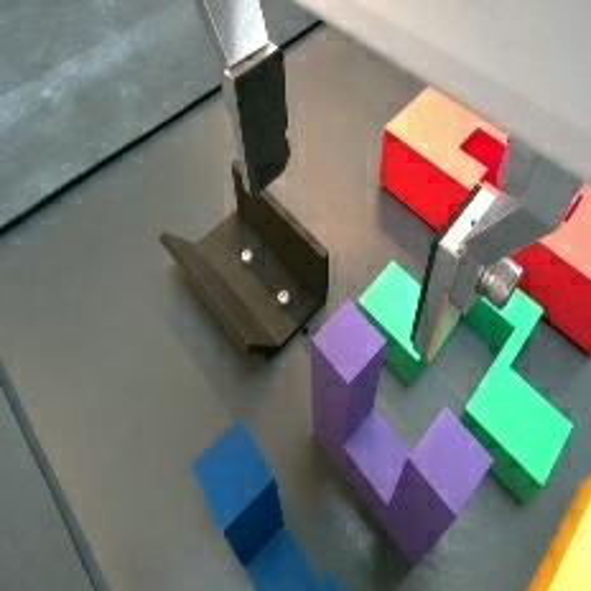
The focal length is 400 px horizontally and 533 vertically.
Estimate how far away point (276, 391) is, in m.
0.320
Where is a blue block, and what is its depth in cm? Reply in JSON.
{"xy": [235, 477], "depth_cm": 18.8}
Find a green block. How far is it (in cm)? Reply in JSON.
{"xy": [391, 301], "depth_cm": 31.9}
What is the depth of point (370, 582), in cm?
26.1
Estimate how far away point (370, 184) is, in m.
0.421
